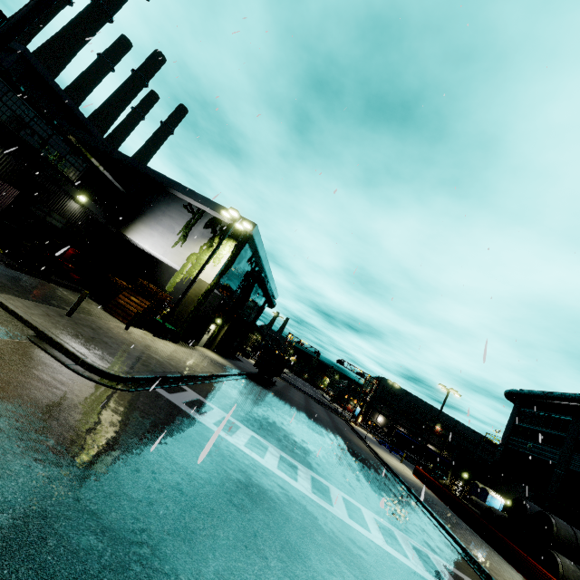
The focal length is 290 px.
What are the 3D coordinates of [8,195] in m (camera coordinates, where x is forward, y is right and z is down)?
(16.34, -15.86, -5.34)

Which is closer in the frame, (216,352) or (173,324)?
(173,324)

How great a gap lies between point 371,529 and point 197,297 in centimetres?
1673

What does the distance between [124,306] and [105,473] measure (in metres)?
16.9

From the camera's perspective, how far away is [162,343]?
60.5ft

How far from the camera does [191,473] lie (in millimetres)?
6711

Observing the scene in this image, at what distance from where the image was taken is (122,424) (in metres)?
6.98

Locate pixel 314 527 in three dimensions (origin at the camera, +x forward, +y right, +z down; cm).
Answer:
(765, 63, 628)

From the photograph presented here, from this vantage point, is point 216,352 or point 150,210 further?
point 216,352

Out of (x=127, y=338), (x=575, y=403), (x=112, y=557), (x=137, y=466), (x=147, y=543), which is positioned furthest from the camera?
(x=575, y=403)

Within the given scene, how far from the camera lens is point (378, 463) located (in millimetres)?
25516

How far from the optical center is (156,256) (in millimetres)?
25703

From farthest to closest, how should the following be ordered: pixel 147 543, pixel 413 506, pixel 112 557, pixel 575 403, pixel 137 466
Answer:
pixel 575 403, pixel 413 506, pixel 137 466, pixel 147 543, pixel 112 557

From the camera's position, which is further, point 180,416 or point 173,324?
point 173,324

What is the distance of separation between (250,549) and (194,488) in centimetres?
164

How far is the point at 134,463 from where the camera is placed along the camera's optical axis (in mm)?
5844

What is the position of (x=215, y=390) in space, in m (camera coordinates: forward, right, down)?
(15.91, -4.10, 5.50)

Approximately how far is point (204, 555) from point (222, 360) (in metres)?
24.2

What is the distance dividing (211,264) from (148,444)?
16368mm

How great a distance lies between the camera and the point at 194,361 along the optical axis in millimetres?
18891

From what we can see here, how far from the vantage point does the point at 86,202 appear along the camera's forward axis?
20.2 metres

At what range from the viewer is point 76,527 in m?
3.86

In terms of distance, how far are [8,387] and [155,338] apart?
42.8 feet
